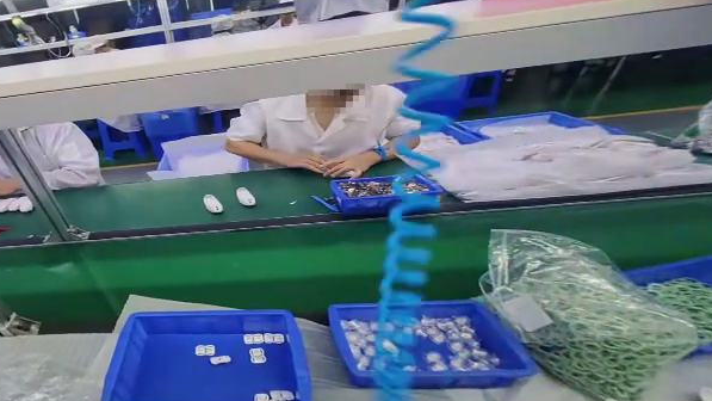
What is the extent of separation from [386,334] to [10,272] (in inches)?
56.37

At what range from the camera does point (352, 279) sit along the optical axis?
130.6cm

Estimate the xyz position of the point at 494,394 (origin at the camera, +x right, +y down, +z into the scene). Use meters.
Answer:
(0.160, 0.317, 0.539)

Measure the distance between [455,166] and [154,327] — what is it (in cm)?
92.4

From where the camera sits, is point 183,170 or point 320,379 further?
point 183,170

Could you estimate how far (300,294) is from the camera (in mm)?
1147

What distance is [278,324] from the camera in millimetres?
549

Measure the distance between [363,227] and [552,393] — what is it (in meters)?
1.06

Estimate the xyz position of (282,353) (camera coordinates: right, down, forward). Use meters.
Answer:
(-0.092, 0.293, 0.524)

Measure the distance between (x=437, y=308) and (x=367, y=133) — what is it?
30.65 inches

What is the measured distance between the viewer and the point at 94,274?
0.82 metres

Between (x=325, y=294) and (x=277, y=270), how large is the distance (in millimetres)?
176

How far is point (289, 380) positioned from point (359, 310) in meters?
0.18

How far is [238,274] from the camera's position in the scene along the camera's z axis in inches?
44.62

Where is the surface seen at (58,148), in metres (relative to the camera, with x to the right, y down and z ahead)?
(-0.910, -0.249, 0.986)

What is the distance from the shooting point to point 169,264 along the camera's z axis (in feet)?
3.38

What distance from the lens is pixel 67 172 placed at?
3.278 ft

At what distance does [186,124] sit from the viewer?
9.979 feet

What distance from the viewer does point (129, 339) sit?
17.16 inches
